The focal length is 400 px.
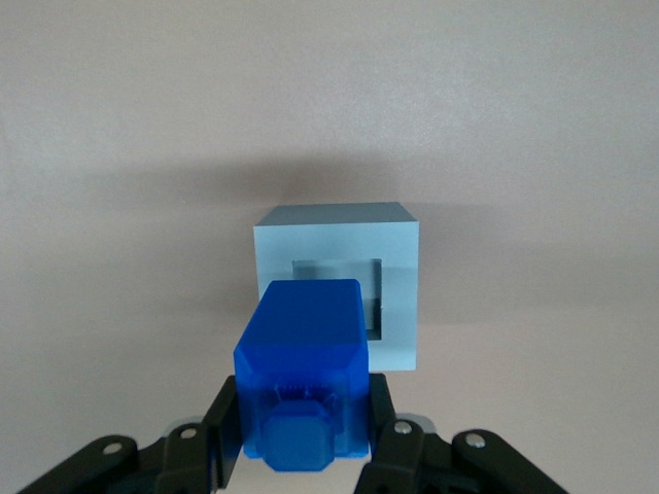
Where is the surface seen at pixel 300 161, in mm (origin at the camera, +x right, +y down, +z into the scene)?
(-24, -62, 285)

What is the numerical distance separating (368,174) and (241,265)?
0.387 ft

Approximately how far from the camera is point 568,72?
0.878 feet

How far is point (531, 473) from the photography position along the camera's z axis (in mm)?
88

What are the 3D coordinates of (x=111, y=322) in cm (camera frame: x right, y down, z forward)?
(-18.0, 6.1, 31.9)

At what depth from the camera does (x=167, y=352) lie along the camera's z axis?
1.067ft

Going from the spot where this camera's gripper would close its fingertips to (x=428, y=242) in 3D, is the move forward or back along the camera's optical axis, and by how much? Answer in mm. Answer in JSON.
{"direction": "forward", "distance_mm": 144}

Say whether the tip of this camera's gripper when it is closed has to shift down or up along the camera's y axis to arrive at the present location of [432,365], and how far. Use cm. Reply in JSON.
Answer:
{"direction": "down", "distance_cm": 4.4}

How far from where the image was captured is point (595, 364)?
1.055ft

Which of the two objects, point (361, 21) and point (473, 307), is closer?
point (361, 21)

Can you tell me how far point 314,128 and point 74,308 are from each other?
23.9 centimetres

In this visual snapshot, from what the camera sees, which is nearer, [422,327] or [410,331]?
[410,331]

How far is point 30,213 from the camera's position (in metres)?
0.298

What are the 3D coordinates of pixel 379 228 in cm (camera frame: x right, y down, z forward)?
(2.5, -1.0, 21.7)

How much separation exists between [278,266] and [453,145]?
0.154 metres

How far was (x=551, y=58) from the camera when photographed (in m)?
0.266

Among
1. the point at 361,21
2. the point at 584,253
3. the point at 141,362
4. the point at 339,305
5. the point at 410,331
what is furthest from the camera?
the point at 141,362

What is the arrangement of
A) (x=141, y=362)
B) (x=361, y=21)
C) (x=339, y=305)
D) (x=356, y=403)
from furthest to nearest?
(x=141, y=362)
(x=361, y=21)
(x=339, y=305)
(x=356, y=403)

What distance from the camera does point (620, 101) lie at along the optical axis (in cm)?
27.2

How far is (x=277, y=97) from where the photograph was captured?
0.902 ft

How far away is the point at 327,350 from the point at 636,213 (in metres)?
0.283

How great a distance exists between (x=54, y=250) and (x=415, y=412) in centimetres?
31.9

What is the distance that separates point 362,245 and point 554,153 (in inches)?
6.61

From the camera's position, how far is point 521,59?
0.266 metres

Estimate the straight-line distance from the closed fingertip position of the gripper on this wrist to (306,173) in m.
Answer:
0.171

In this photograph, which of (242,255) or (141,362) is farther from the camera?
(141,362)

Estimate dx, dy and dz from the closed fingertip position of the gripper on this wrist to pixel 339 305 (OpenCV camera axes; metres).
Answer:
(0.012, -0.029, 0.010)
